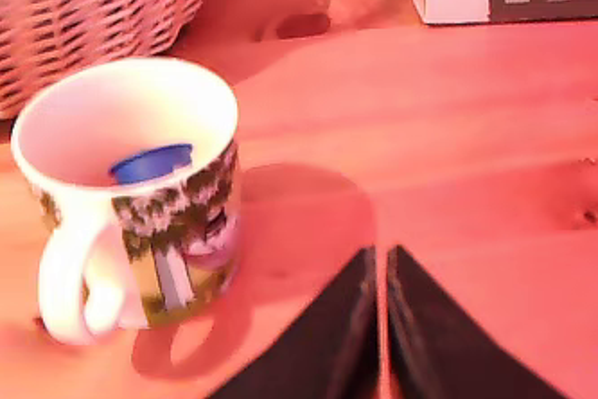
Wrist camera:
- If an object sitting exactly at the photo's centre swapped places with the coffee cup, which way would the coffee cup move, right or left?
(A) right
(B) left
- A
- Which way should the wrist camera pan, right or left, to bring the coffee cup to the middle of the image?
(A) left
(B) right
- A
- To slide the glossy blue coffee capsule seen at (148, 162) toward the centre of the photo, which side of it should I push, left or right?
(A) right
(B) left
- B
